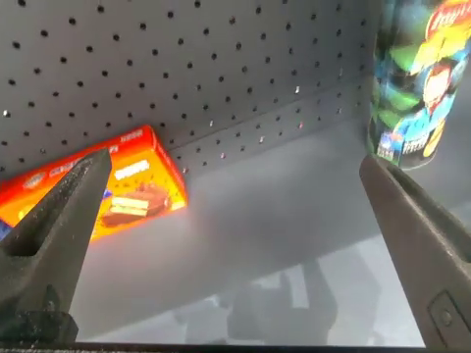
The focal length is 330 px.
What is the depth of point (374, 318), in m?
0.262
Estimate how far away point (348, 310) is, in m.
0.271
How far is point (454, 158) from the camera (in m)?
0.342
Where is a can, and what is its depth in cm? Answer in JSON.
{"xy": [427, 28], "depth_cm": 23.9}
